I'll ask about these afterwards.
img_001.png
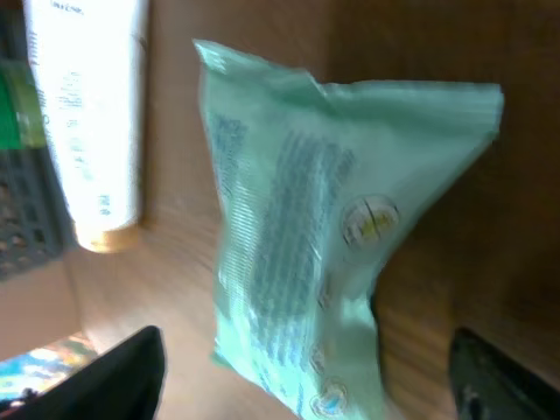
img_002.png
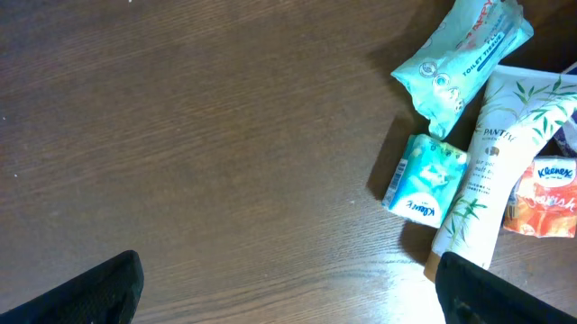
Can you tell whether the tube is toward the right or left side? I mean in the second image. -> right
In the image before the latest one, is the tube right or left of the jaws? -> left
